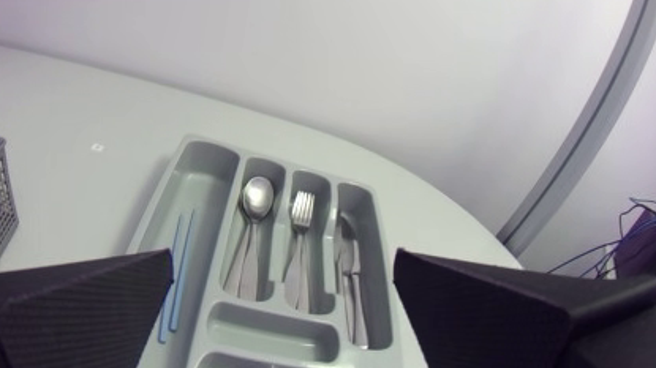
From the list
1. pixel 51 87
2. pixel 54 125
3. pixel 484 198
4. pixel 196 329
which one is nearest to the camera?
pixel 196 329

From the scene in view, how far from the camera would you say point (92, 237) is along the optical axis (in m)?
0.338

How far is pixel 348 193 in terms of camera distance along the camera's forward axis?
52.4cm

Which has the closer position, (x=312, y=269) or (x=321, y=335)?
(x=321, y=335)

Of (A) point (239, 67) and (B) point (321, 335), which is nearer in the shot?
(B) point (321, 335)

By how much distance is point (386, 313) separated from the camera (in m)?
0.370

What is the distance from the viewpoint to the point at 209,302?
29.8 cm

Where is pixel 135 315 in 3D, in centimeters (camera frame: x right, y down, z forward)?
(-4.8, 3.4, 7.8)

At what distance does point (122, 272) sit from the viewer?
0.072 m

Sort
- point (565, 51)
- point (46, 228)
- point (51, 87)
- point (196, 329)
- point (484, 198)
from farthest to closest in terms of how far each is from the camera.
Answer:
point (484, 198) → point (565, 51) → point (51, 87) → point (46, 228) → point (196, 329)

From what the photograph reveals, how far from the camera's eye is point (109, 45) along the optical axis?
61.8 centimetres

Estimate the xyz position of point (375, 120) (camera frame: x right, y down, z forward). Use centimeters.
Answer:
(10.4, -13.6, 77.1)

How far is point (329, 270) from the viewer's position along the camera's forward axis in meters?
0.414

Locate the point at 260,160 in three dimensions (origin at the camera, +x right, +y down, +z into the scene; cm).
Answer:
(-9.2, -3.2, 48.4)

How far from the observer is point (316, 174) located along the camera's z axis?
504 millimetres

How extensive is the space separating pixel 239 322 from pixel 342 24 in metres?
0.557

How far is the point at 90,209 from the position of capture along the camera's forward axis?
14.39 inches

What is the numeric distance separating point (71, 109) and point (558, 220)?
127.5 centimetres

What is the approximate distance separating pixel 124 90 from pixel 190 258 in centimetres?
41.9

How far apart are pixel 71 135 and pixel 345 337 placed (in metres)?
0.479

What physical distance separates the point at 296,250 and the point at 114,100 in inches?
17.12

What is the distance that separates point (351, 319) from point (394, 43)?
526mm

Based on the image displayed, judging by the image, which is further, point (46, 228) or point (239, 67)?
point (239, 67)
